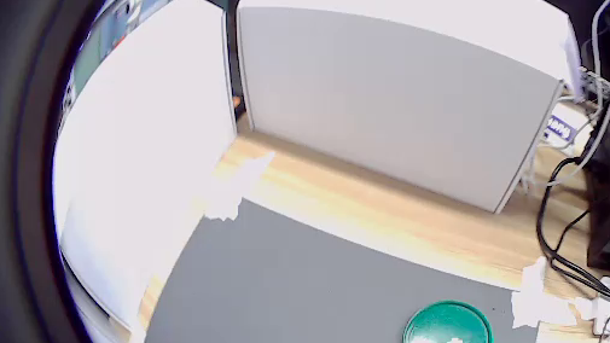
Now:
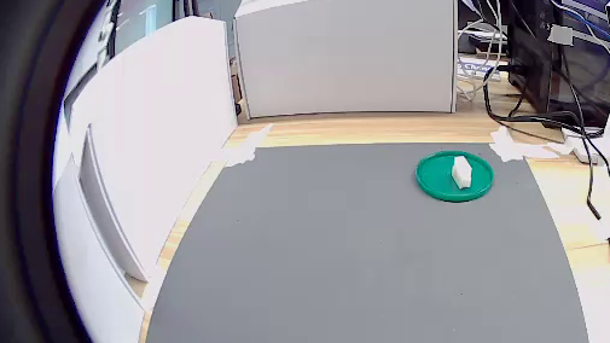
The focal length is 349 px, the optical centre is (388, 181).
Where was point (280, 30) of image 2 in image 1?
[294, 43]
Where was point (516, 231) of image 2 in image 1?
out of view
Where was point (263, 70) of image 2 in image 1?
[271, 85]
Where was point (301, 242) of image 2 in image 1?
out of view
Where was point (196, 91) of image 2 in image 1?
[171, 122]
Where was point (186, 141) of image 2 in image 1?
[159, 187]
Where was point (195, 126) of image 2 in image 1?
[170, 164]
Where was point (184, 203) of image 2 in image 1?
[159, 250]
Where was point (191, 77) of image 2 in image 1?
[162, 109]
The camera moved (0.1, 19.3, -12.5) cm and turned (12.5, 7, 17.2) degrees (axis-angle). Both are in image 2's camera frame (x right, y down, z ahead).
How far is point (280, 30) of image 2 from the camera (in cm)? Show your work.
In image 1: (294, 43)
Lens distortion: too large to triangulate
Depth ≈ 43.9 cm
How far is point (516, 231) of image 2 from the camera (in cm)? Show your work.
In image 1: out of view, so can't triangulate
Depth ≈ 30.2 cm
